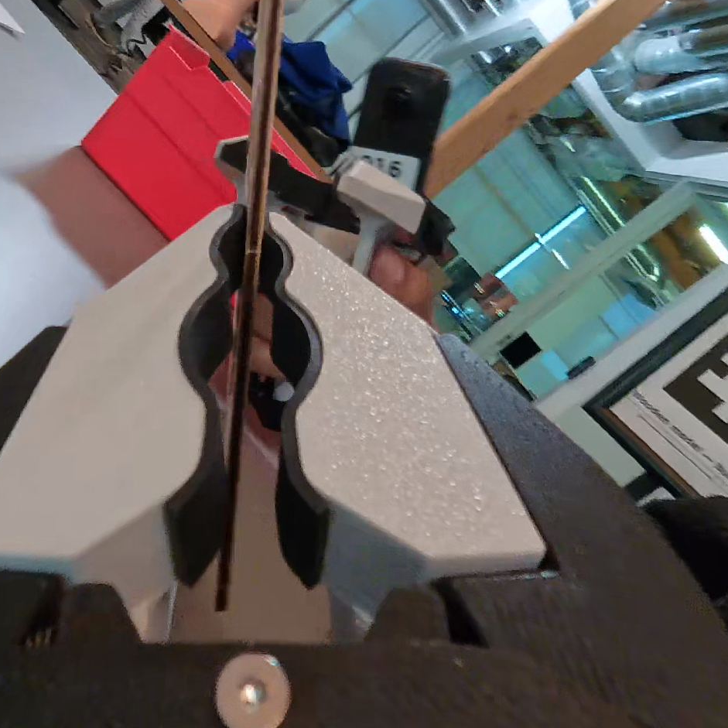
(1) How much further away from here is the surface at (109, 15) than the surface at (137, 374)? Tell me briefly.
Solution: 3714 mm, approximately.
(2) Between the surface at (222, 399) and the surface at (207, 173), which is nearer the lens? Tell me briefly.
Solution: The surface at (222, 399) is in front.
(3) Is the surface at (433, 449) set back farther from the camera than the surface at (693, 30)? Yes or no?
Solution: no
